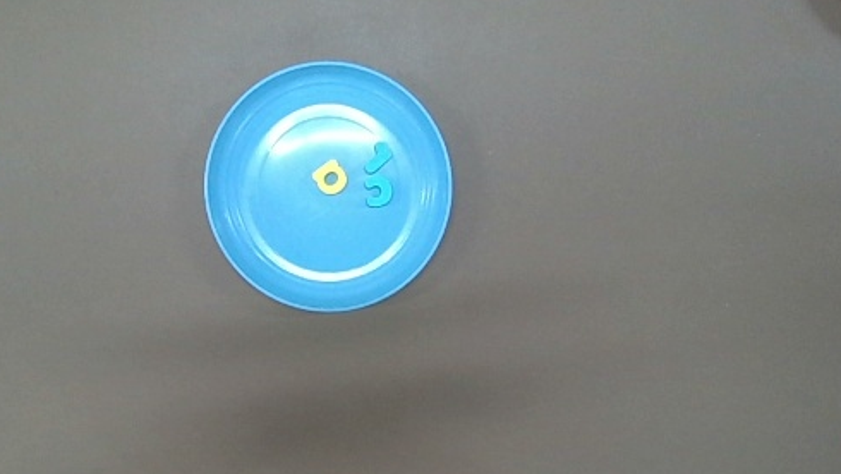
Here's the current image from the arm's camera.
the blue plate est. width ... 20cm
camera-to-blue plate distance ... 55cm
